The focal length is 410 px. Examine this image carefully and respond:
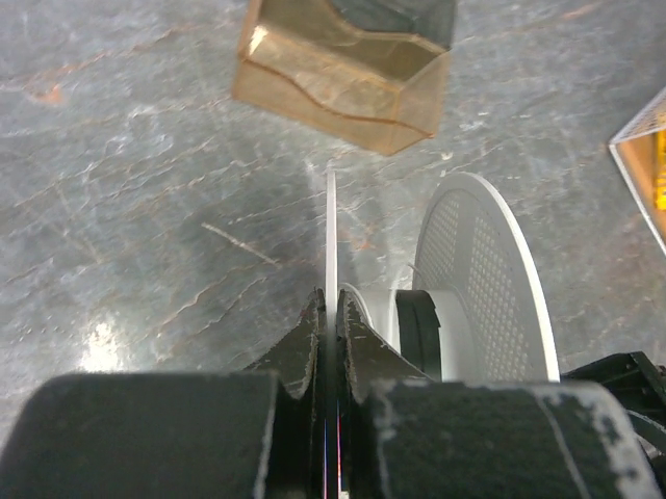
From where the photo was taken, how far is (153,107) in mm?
306

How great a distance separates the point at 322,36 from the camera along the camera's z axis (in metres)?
0.35

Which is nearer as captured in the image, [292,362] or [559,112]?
[292,362]

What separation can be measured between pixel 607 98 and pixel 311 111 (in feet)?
1.39

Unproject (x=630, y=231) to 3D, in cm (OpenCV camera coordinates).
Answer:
(36.6, -2.4, 50.9)

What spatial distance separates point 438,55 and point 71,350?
35.8cm

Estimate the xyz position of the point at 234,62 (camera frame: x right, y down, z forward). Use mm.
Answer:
(-86, -154, 334)

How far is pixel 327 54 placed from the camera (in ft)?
1.19

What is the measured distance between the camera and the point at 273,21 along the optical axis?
34.2cm

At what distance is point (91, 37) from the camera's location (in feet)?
0.96

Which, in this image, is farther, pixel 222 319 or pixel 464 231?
pixel 222 319

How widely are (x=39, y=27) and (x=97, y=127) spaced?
0.251 ft

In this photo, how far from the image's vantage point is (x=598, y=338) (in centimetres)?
46.8

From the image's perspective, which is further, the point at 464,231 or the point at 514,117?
the point at 514,117

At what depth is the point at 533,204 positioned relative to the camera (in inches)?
17.66

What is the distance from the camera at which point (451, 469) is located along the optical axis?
0.03 m

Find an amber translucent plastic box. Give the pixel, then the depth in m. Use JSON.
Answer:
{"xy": [349, 64], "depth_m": 0.371}

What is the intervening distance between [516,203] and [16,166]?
44.1cm
